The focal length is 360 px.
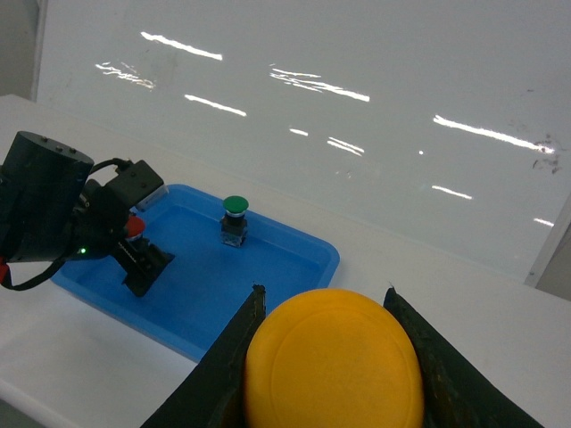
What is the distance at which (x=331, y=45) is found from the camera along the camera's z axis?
2.112 feet

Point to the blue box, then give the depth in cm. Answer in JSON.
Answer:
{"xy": [294, 268], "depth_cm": 54.6}

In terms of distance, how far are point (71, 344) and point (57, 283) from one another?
7.6cm

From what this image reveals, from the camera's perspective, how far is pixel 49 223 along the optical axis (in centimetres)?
31.1

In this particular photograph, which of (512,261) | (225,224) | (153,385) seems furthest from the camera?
(512,261)

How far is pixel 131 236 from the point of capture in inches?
17.43

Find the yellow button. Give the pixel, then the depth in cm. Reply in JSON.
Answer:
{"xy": [335, 361], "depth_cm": 7.0}

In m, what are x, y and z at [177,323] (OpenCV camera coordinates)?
(-0.139, 0.125, 0.441)

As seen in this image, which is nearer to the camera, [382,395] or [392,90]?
[382,395]

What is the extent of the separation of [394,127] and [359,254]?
0.780 ft

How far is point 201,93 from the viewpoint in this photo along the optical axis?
742 mm

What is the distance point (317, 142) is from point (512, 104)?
0.331 m

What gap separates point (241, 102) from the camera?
718 mm

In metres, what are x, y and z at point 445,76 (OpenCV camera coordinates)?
(0.261, -0.247, 0.599)

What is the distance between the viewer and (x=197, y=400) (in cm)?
6.2

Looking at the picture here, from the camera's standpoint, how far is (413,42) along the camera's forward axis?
1.977ft

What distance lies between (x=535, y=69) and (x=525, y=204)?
0.711 feet

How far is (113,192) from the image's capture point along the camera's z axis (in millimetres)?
378
